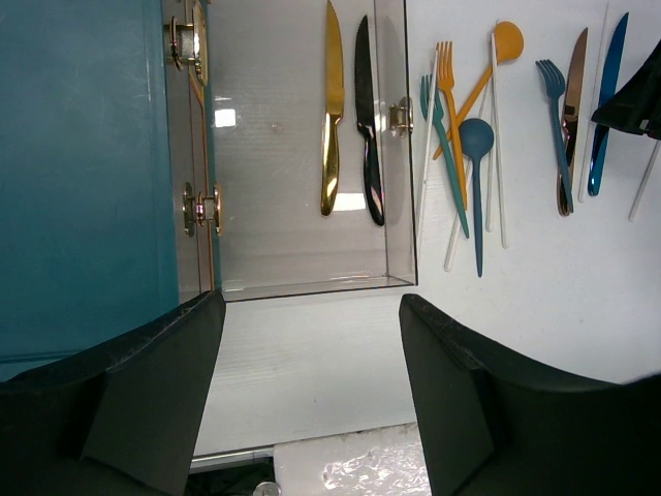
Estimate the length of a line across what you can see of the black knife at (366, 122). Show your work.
True size ≈ 20.2 cm
Edge pixels: (358, 29), (376, 223)
Size in pixels = √((376 − 358)² + (223 − 29)²) = 195 px
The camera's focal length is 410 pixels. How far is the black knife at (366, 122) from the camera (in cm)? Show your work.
Depth = focal length × true size / size in pixels = 410 × 20.2 / 195 = 42.5 cm
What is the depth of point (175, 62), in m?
0.196
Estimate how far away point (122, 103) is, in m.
0.172
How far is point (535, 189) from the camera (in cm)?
46.3
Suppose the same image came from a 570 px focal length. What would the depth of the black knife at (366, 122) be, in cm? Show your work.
Depth = focal length × true size / size in pixels = 570 × 20.2 / 195 = 59.0 cm
